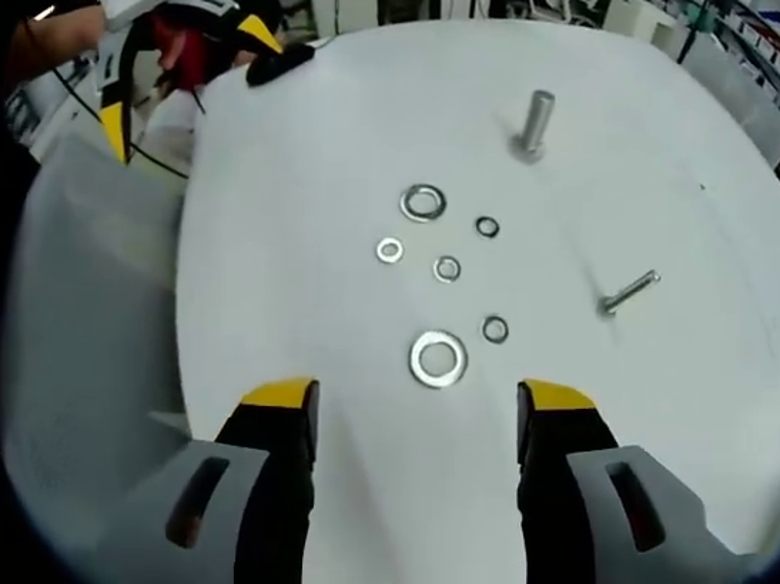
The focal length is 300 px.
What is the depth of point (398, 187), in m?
0.24
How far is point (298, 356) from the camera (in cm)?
17.6
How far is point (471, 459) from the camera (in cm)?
14.2
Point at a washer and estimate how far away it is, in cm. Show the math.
Position in the image: (432, 338)
Edge pixels: (409, 359), (467, 359)
Size in the image = 467 - 409 = 58 px
Physical size: about 3.4 cm
Distance = focal length * physical size / size in the image = 300 * 3.4 / 58 = 17.6 cm
